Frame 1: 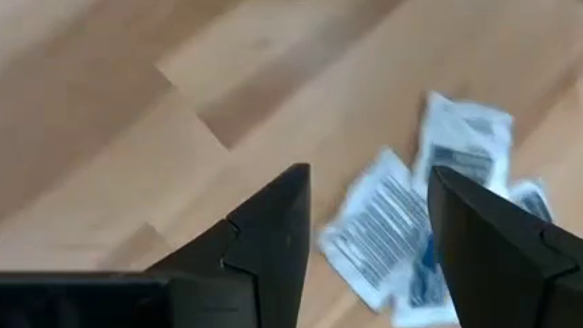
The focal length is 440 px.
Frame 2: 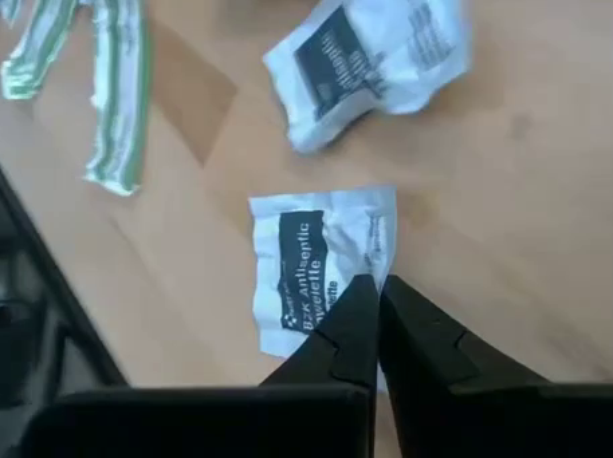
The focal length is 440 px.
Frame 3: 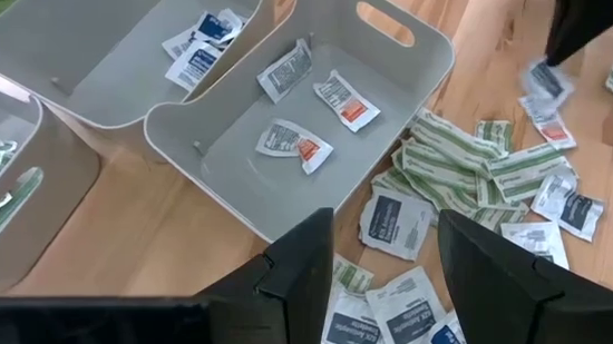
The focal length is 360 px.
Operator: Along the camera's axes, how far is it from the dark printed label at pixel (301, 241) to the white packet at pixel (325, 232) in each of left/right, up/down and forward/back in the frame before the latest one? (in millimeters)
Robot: right: 7 millimetres, up: 3 millimetres and back: 5 millimetres
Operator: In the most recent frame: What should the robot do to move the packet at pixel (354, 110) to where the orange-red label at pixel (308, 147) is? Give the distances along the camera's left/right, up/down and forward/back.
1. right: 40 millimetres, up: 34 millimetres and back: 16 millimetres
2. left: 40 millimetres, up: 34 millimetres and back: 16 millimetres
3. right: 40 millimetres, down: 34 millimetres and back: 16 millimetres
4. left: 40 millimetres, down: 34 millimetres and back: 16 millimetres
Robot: 4
